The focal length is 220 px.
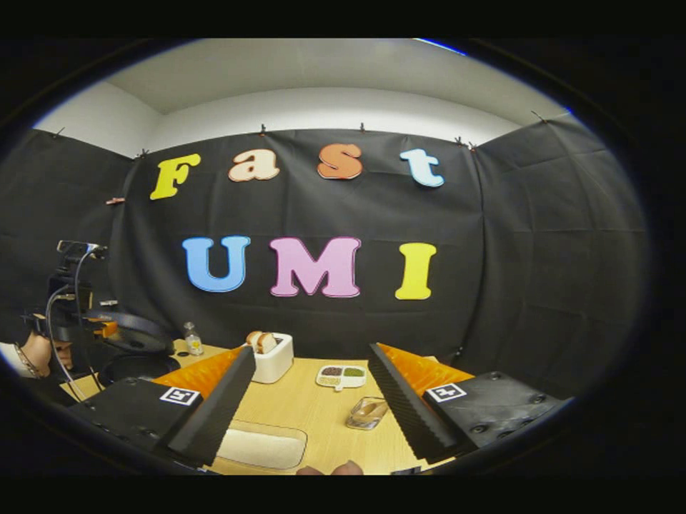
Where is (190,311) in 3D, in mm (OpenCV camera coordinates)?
(-718, 287, 808)

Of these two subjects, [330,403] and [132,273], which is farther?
[132,273]

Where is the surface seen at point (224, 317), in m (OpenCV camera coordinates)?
(-0.515, 0.298, 0.816)

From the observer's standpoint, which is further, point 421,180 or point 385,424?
point 421,180

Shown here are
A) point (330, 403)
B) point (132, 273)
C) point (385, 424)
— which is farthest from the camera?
point (132, 273)

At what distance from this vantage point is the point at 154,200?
696 mm

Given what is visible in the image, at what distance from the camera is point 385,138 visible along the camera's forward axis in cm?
83.1

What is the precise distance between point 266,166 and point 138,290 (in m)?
0.930

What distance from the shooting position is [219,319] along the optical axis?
814 mm

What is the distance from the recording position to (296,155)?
806mm

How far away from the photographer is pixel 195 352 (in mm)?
646

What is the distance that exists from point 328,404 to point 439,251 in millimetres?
776

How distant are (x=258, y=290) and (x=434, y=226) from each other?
799 millimetres

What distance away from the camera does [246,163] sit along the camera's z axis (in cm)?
79.6

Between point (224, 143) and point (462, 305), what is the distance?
1.429 meters

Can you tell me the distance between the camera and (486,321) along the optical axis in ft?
2.609

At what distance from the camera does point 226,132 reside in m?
0.797

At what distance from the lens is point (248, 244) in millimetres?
811

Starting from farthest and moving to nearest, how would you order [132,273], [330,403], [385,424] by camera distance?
[132,273], [330,403], [385,424]

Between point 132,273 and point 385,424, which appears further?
point 132,273

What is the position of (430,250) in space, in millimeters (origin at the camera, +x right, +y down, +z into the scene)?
(371, -35, 854)

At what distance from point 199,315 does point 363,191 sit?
0.961m

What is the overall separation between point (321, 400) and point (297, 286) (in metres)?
0.495
